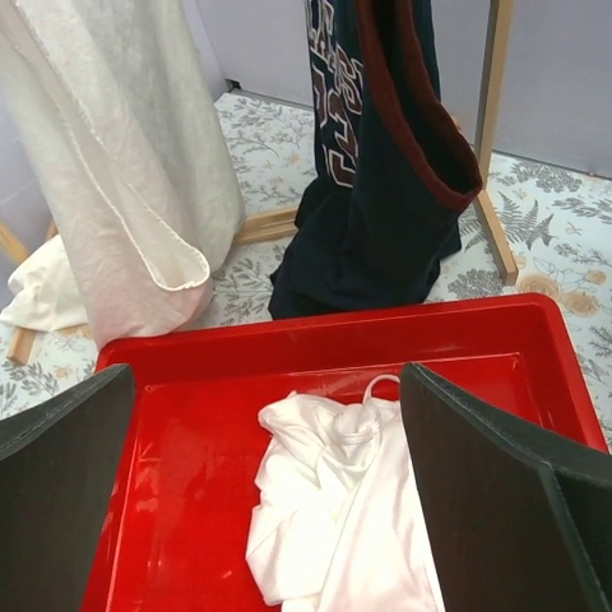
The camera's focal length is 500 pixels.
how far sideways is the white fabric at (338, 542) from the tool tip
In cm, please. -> 5.4 cm to the right
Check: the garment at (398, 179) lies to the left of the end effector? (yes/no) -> No
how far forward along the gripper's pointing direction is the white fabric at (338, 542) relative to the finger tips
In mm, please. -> 30 mm
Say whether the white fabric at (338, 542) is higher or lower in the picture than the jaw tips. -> Lower
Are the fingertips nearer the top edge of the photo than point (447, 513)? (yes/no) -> Yes
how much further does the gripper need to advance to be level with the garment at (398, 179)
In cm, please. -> 20.7 cm
